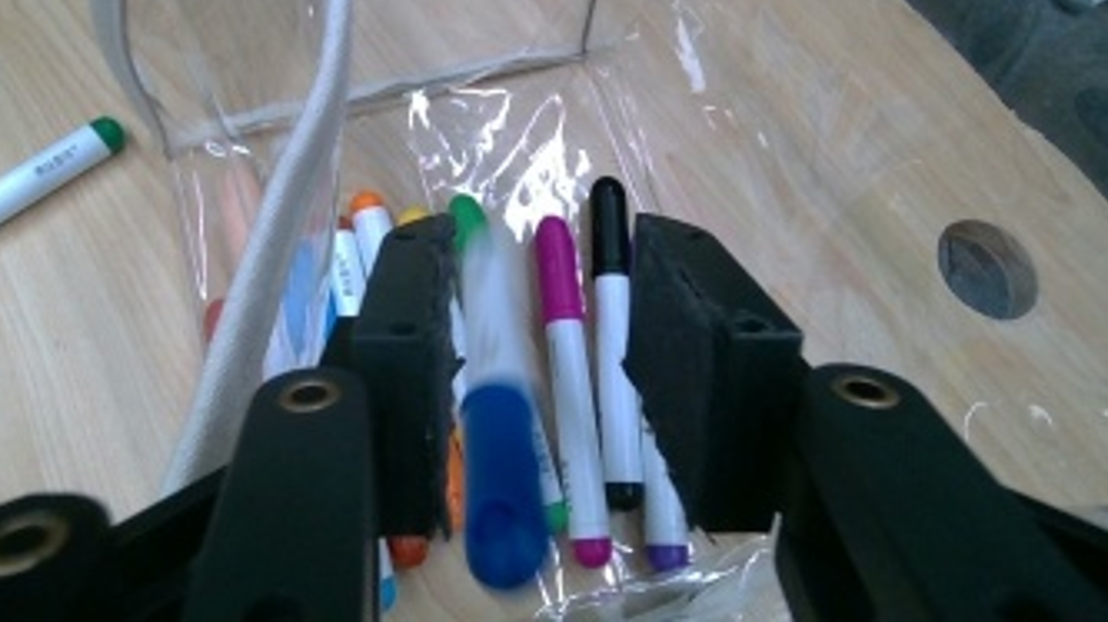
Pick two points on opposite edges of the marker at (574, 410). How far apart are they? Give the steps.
True span ≈ 13.2 cm
Endpoints: (551, 217), (594, 567)
Apparent span = √((594 - 551)² + (567 - 217)²) = 353 px
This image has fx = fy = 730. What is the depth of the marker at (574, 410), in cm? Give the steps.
Distance from the camera = focal length · true span / apparent span = 730 · 13.2 / 353 = 27.3 cm
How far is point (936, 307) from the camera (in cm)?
32.4
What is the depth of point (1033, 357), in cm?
31.9
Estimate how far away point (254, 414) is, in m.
0.07
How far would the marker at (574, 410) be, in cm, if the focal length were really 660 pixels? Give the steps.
Distance from the camera = focal length · true span / apparent span = 660 · 13.2 / 353 = 24.7 cm
